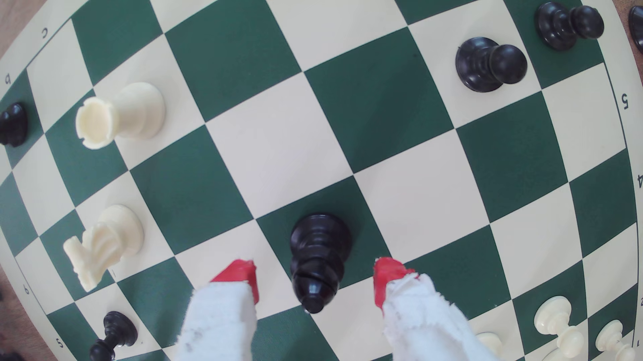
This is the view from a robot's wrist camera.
Q: Is point (113,181) less than 2.4 in out from the lens? Answer yes or no.
A: No
Q: quick q: point (108,53) farther from cam than point (490,334)? Answer yes or no.
A: No
Q: How far off is point (184,55) from whoever took this picture (inches)?
A: ~4.9 in
Q: What's the camera depth reading for point (183,166) (inches)?
A: ~5.3 in
